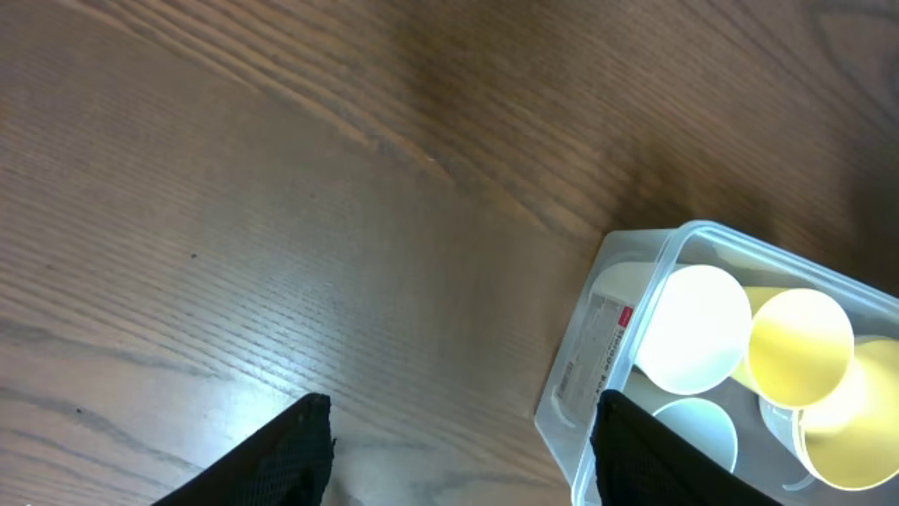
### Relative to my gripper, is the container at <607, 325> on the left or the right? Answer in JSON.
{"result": "right"}

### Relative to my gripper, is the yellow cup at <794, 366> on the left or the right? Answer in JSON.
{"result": "right"}

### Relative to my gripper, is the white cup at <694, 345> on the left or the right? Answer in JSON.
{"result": "right"}

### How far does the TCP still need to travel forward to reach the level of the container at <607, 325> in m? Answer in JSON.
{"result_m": 0.167}

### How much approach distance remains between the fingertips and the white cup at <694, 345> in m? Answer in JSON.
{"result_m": 0.150}

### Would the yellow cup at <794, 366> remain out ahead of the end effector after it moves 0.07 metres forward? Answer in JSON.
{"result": true}

